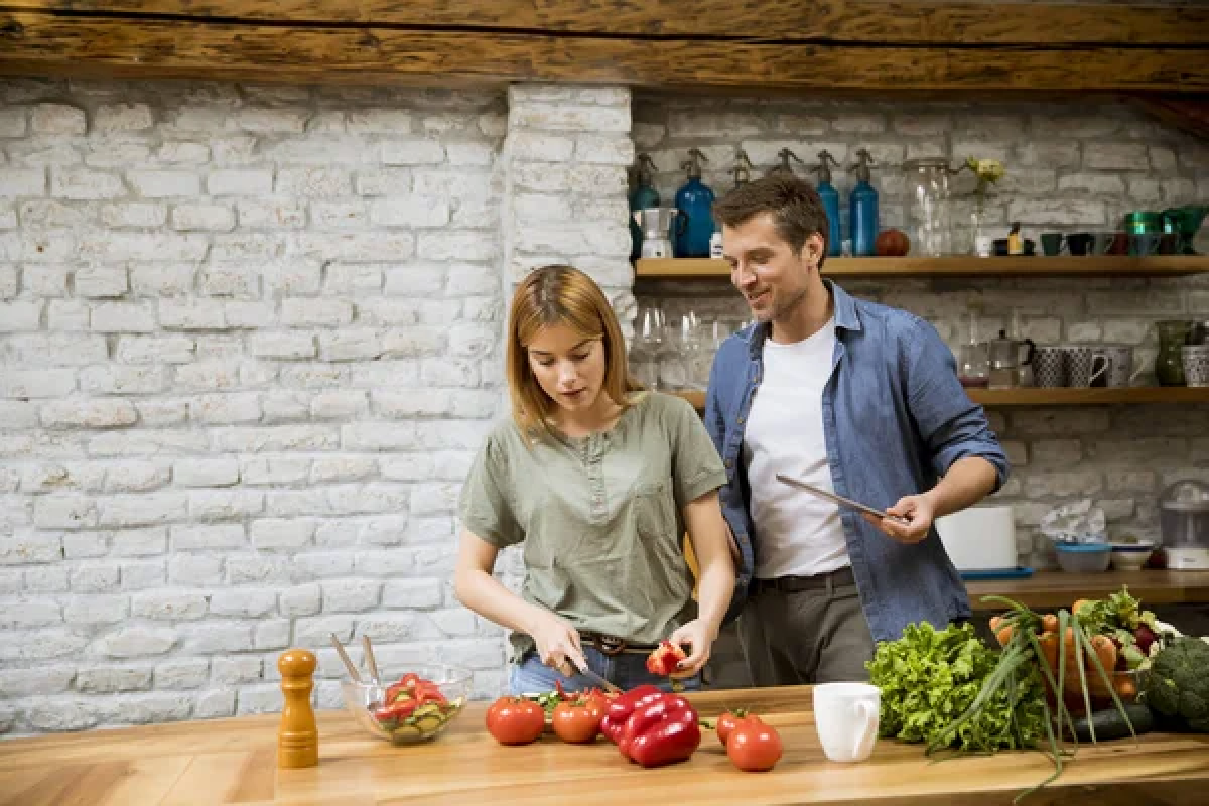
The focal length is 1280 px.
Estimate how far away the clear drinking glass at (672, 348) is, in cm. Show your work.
Endpoints: (682, 314), (682, 390)
Real size ~ 25.8 cm
Apparent size = 390 - 314 = 76 px
Distance = focal length * real size / apparent size = 1280 * 25.8 / 76 = 434.5 cm
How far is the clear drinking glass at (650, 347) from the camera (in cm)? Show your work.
Endpoints: (652, 306), (643, 386)
Real size ~ 27.2 cm
Apparent size = sqrt((652 - 643)**2 + (386 - 306)**2) = 81 px
Distance = focal length * real size / apparent size = 1280 * 27.2 / 81 = 429.8 cm
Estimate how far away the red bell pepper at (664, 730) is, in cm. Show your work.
Endpoints: (618, 736), (701, 736)
Real size ~ 12.9 cm
Apparent size = 701 - 618 = 83 px
Distance = focal length * real size / apparent size = 1280 * 12.9 / 83 = 198.9 cm
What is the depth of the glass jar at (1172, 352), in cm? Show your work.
Endpoints: (1173, 319), (1172, 386)
Real size ~ 24.1 cm
Apparent size = sqrt((1173 - 1172)**2 + (386 - 319)**2) = 67 px
Distance = focal length * real size / apparent size = 1280 * 24.1 / 67 = 460.4 cm
